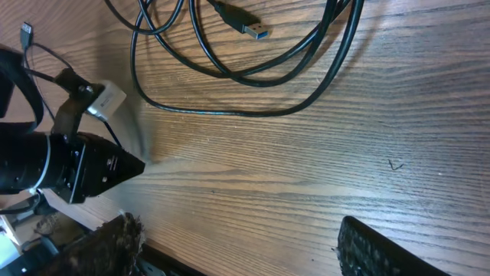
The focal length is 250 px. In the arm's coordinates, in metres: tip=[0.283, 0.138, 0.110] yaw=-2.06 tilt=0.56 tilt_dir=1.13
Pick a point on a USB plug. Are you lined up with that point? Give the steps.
USB plug: pixel (249, 27)
Going straight down, the gripper lands at: (328, 123)
Gap right in the image ≈ -0.063 m
Gap up in the image ≈ 0.065 m
Image right, in the arm's axes = (cos(yaw), sin(yaw)) = (cos(-2.06), sin(-2.06)) = (-0.470, -0.883)
Image up, in the arm's axes = (-sin(yaw), cos(yaw)) = (0.883, -0.470)
Move = gap right × image right + gap up × image up = -0.063 × (-0.470, -0.883) + 0.065 × (0.883, -0.470) = (0.087, 0.025) m
New position = tip + move = (0.283, 0.138) + (0.087, 0.025) = (0.370, 0.163) m
Length of the move = √(0.087² + 0.025²) = 0.091 m
Lined up (within 0.02 m)? 0.091 ≥ 0.02, so no
